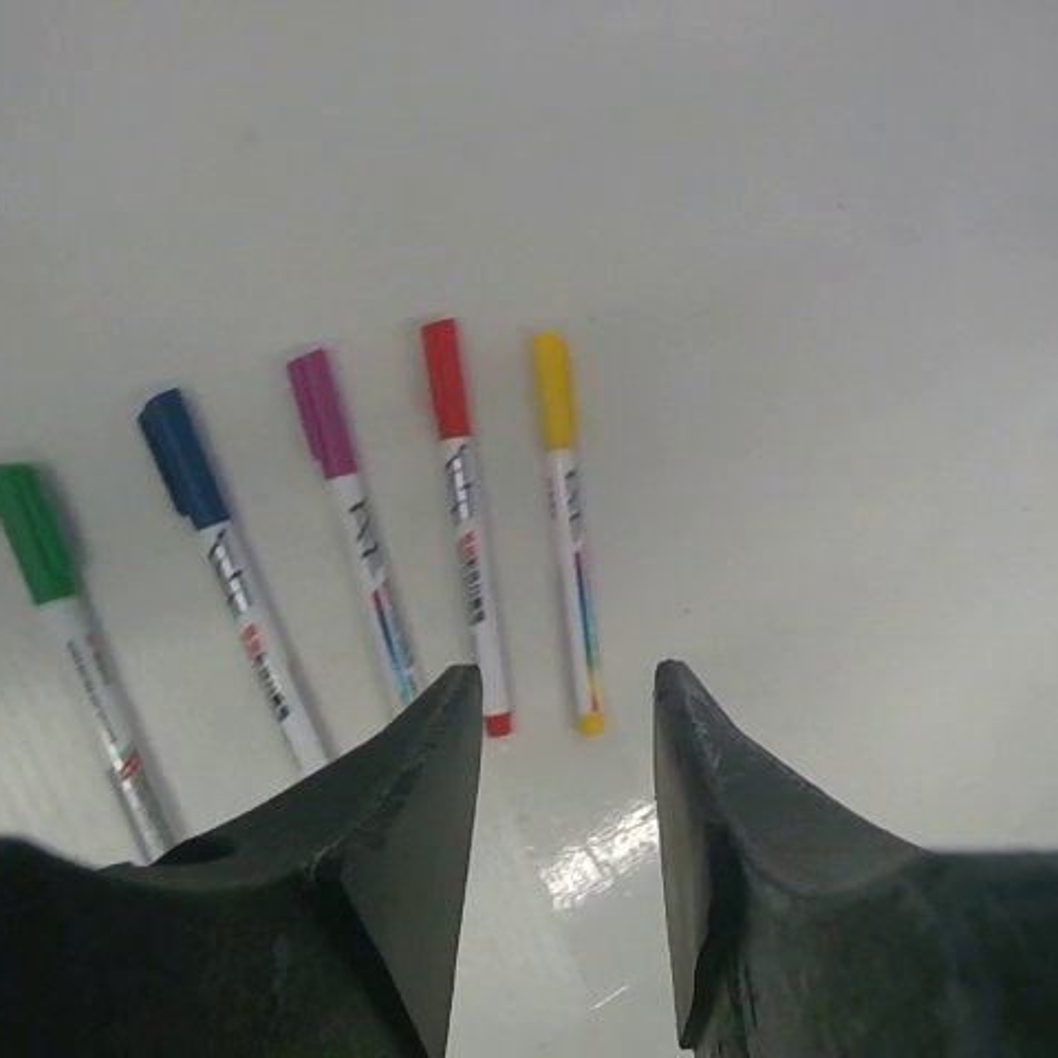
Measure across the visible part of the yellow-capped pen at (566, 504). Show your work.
True span ~ 14.0 cm
Edge pixels: (548, 334), (592, 733)
Span in pixels = sqrt((592 - 548)**2 + (733 - 334)**2) = 401 px
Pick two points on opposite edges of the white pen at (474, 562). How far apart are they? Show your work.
True span ~ 14.0 cm
Edge pixels: (436, 320), (502, 734)
Span in pixels = sqrt((502 - 436)**2 + (734 - 320)**2) = 419 px
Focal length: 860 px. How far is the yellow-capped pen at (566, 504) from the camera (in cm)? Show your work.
Depth = focal length * true span / span in pixels = 860 * 14.0 / 401 = 30.0 cm
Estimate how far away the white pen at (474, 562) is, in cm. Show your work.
Depth = focal length * true span / span in pixels = 860 * 14.0 / 419 = 28.7 cm
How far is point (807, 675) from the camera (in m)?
0.341
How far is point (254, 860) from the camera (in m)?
0.067
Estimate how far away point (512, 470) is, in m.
0.299
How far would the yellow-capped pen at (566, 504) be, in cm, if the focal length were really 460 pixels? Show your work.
Depth = focal length * true span / span in pixels = 460 * 14.0 / 401 = 16.1 cm
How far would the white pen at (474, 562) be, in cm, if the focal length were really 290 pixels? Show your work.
Depth = focal length * true span / span in pixels = 290 * 14.0 / 419 = 9.7 cm
